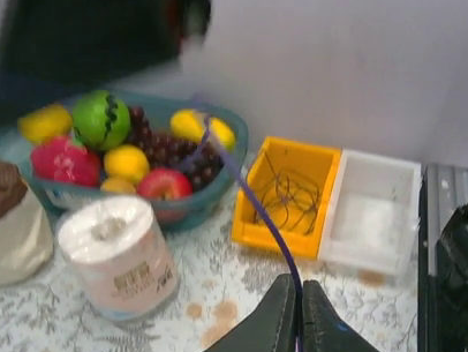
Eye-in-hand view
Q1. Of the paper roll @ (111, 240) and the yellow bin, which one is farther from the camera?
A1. The yellow bin

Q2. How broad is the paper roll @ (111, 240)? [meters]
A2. 0.101 meters

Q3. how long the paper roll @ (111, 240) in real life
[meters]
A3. 0.146 meters

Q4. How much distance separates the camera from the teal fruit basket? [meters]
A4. 0.621 meters

